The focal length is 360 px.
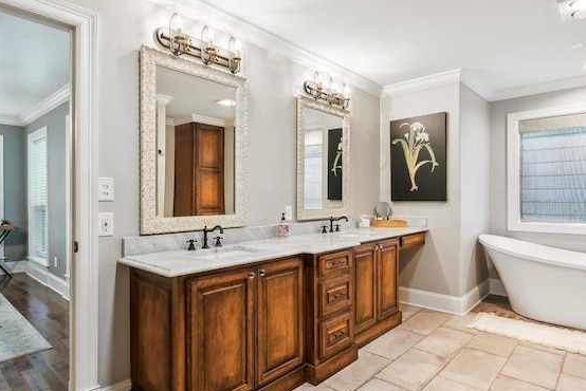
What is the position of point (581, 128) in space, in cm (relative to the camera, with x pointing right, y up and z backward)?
(325, 76, -404)

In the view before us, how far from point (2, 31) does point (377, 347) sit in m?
3.95

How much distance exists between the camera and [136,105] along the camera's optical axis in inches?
84.4

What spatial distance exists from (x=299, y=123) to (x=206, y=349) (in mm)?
2080

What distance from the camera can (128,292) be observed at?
2.10 m

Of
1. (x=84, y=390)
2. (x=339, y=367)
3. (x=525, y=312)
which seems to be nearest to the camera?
(x=84, y=390)

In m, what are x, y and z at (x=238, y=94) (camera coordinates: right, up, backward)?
(-0.41, 0.76, -2.70)

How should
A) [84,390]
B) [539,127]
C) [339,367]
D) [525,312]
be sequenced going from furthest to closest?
1. [539,127]
2. [525,312]
3. [339,367]
4. [84,390]

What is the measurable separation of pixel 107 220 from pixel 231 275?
2.53 feet

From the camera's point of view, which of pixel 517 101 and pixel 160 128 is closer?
pixel 160 128

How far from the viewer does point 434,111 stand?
3926 mm

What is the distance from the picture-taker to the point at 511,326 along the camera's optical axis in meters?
3.39

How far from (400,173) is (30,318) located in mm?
4267

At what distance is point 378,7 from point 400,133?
1894mm

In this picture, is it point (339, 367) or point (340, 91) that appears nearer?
point (339, 367)

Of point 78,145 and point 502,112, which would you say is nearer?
point 78,145

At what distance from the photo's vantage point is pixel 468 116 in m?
3.97

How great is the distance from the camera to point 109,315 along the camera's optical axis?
202cm

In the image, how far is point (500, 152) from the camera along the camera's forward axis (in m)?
4.51

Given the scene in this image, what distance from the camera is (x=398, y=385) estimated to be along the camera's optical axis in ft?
7.66

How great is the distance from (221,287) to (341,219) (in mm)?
2068

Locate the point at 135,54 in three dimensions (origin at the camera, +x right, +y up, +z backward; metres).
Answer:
(-0.94, 0.84, -2.15)

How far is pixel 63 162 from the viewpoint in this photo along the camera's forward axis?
15.4ft
